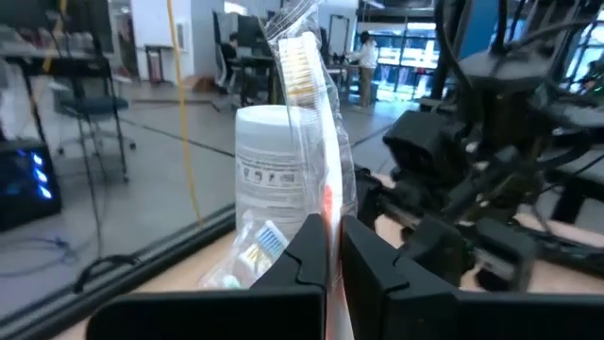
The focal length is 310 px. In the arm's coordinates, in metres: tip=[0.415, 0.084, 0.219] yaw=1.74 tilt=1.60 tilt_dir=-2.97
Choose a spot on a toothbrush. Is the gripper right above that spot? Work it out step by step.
Toothbrush: pixel (304, 104)
Going straight down, the gripper lands at: (332, 226)
Offset right in the picture ≈ -0.014 m
Offset up in the picture ≈ 0.034 m
Picture right, in the arm's axes = (cos(yaw), sin(yaw)) = (cos(1.74), sin(1.74)) = (-0.168, 0.986)
Picture up, in the arm's axes = (-sin(yaw), cos(yaw)) = (-0.986, -0.168)
Move = offset right · picture right + offset up · picture up = -0.014 · (-0.168, 0.986) + 0.034 · (-0.986, -0.168) = (-0.031, -0.020) m
New position = tip + move = (0.415, 0.084) + (-0.031, -0.020) = (0.384, 0.064) m
Distance to move = √((-0.031)² + (-0.020)²) = 0.037 m
Lined up (within 0.02 m)? 0.037 ≥ 0.02, so no
